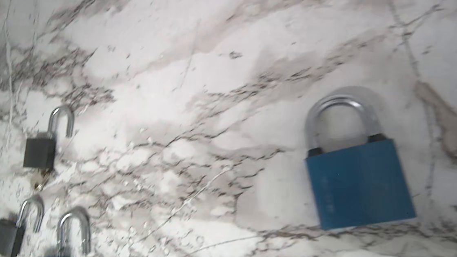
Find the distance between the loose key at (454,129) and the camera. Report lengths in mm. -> 141 millimetres from the camera.
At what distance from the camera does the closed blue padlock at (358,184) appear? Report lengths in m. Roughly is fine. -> The camera is 0.14 metres from the closed blue padlock at (358,184).
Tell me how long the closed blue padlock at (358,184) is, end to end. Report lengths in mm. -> Estimated 74 millimetres.
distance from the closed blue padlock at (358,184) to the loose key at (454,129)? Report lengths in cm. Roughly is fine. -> My estimate is 6 centimetres.
